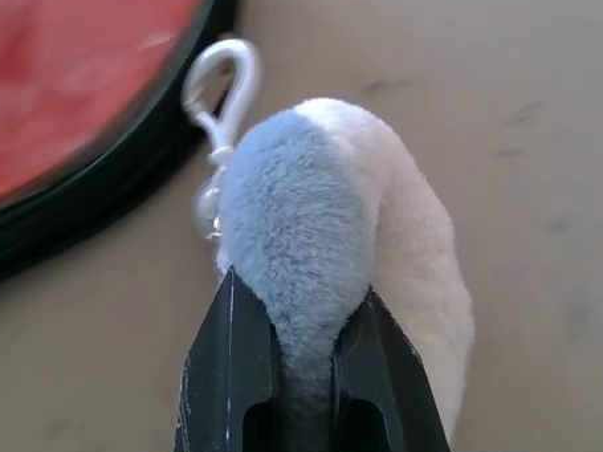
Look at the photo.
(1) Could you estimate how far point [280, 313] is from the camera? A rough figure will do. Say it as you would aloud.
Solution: Nine centimetres
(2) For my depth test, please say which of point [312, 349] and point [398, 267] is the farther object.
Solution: Point [398, 267]
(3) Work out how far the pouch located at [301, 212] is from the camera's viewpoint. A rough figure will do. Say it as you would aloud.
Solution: Ten centimetres
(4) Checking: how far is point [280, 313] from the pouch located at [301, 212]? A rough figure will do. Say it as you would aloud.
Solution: Two centimetres
